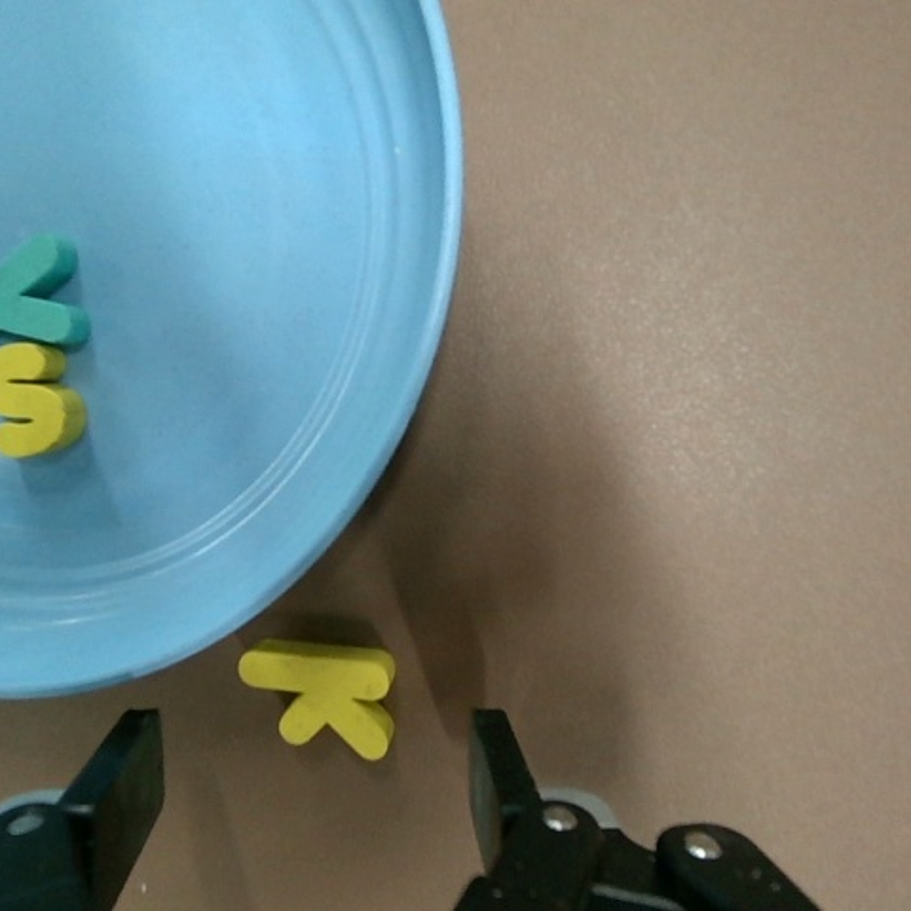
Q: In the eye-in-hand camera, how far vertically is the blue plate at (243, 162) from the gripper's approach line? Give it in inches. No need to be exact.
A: 5 inches up
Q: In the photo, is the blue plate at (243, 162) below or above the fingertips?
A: above
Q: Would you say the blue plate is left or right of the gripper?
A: left
